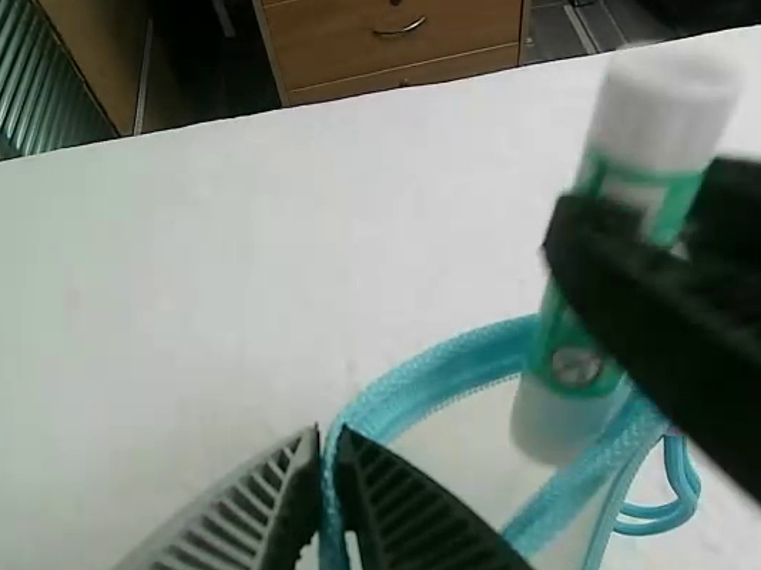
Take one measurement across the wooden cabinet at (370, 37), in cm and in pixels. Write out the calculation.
True span ≈ 49.4 cm
Endpoints: (264, 37), (523, 37)
Span in the image = 523 − 264 = 259 px
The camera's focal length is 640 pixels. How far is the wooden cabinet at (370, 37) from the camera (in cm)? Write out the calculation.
Distance from the camera = focal length × true span ÷ span in the image = 640 × 49.4 ÷ 259 = 122.1 cm
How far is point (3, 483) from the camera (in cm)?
34.0
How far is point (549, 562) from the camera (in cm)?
29.4
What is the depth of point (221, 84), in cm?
162.2
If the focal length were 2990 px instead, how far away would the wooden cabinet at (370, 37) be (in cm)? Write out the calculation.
Distance from the camera = focal length × true span ÷ span in the image = 2990 × 49.4 ÷ 259 = 570.3 cm
